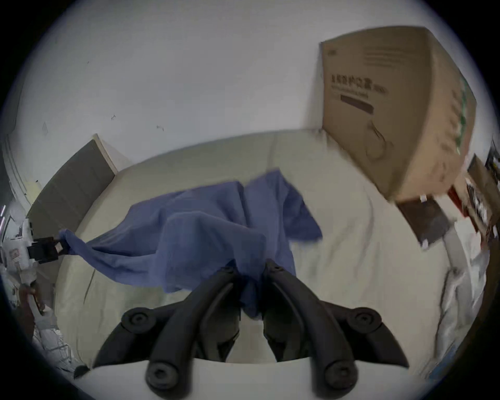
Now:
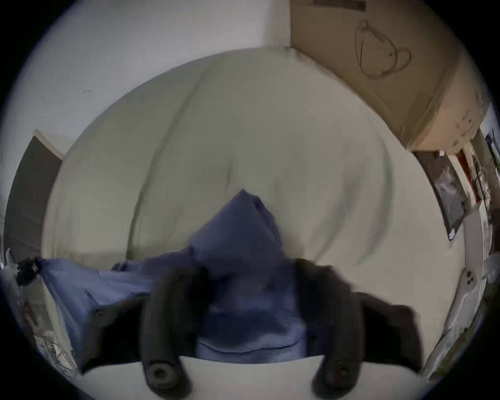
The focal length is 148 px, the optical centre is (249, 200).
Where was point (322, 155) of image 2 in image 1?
[339, 210]
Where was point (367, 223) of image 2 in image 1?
[358, 236]
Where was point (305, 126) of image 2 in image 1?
[332, 197]
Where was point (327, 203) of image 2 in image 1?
[341, 228]
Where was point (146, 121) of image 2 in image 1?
[245, 181]
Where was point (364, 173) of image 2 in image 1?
[358, 216]
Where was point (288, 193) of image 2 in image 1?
[326, 224]
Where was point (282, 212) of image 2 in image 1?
[324, 230]
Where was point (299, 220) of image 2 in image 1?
[331, 233]
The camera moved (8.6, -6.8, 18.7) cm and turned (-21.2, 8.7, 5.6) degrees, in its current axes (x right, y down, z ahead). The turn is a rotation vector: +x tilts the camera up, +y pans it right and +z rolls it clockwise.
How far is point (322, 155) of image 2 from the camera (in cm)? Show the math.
In image 1: (339, 210)
Lens distortion: too large to triangulate
Estimated depth ≈ 13.2 cm
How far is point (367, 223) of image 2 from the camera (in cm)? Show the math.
In image 1: (358, 236)
Lens distortion: too large to triangulate
Estimated depth ≈ 10.4 cm
